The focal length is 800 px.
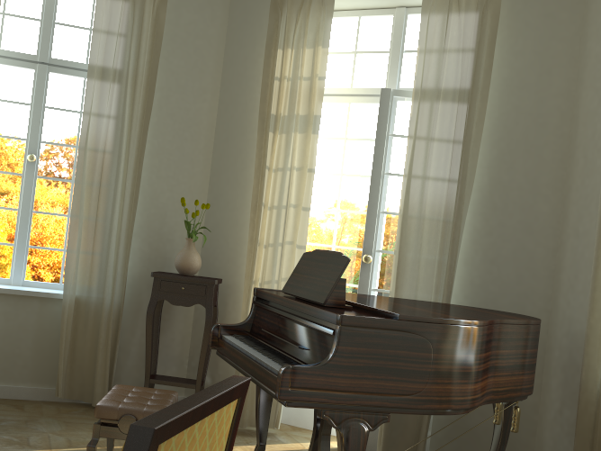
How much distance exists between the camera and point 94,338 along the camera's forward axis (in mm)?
6186

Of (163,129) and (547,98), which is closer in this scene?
(547,98)

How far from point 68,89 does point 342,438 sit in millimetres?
4209

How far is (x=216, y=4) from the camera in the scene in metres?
6.64

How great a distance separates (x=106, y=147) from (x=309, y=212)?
66.2 inches

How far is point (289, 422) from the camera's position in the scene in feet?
21.2

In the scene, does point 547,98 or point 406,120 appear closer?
point 547,98

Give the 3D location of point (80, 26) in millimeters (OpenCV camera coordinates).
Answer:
(-1833, -1656, 6591)

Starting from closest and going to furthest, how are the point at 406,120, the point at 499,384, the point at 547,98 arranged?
the point at 499,384
the point at 547,98
the point at 406,120

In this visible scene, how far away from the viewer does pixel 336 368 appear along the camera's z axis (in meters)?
3.56

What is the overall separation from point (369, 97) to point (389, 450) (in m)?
2.71

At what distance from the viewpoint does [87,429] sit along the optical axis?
550 cm

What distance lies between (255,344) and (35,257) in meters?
2.77

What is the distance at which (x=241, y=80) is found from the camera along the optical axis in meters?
6.56

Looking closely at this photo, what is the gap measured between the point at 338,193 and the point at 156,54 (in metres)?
1.83

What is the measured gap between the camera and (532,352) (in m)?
4.54

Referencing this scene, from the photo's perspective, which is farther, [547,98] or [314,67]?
[314,67]

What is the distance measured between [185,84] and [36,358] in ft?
8.27

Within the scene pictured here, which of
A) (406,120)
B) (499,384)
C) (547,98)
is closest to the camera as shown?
(499,384)

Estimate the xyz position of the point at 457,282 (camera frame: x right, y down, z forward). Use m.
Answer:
(1.10, 0.40, 5.64)

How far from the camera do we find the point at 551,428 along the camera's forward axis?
17.0ft

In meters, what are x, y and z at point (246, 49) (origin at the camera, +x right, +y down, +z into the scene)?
(-0.45, -1.45, 6.57)

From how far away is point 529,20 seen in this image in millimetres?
5566
